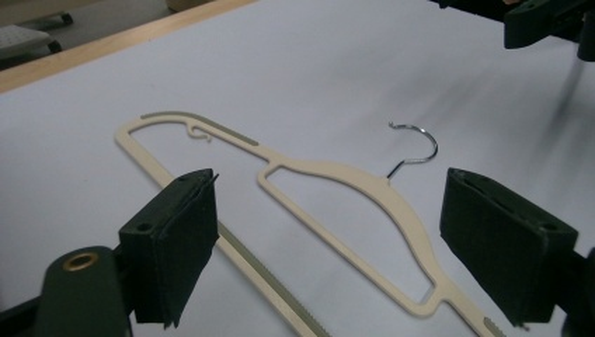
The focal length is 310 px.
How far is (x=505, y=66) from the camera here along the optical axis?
1.200ft

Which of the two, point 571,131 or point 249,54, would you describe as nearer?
point 571,131

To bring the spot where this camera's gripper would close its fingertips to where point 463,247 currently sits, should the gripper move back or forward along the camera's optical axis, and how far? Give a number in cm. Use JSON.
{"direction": "back", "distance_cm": 2.7}

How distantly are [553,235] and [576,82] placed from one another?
0.403 meters

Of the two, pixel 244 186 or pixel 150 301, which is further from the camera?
pixel 244 186

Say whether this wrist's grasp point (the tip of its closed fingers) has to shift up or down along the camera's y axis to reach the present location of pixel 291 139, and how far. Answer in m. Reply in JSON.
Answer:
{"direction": "up", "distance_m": 0.034}

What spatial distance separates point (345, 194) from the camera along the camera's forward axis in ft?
0.779

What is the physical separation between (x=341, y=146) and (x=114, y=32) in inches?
75.44

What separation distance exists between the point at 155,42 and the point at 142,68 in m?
0.061

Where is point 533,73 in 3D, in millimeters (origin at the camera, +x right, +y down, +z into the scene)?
(278, -112, 355)

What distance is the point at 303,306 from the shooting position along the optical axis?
0.598 feet

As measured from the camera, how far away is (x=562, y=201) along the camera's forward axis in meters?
0.237

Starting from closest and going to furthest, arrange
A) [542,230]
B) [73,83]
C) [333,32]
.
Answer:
[542,230] → [73,83] → [333,32]

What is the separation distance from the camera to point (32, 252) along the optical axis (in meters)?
0.202

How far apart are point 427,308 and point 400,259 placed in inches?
1.31

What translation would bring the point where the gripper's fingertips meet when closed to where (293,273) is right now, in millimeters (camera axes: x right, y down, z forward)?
(-12, 60, 83)

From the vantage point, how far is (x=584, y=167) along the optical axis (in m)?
0.259

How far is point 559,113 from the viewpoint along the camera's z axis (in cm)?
30.8

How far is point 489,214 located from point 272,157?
0.651 ft

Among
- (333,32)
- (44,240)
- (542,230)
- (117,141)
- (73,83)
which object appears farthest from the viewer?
(333,32)

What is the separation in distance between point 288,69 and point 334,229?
214 mm

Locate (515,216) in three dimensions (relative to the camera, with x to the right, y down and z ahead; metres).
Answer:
(0.050, 0.011, 0.069)

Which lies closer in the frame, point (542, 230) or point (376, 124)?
point (542, 230)

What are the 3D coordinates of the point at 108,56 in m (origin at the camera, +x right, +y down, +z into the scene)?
(-0.229, -0.135, 0.366)

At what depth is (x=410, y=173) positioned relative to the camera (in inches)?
9.96

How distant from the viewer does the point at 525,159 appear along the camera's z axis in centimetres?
26.5

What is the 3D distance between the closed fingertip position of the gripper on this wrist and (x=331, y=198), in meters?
0.124
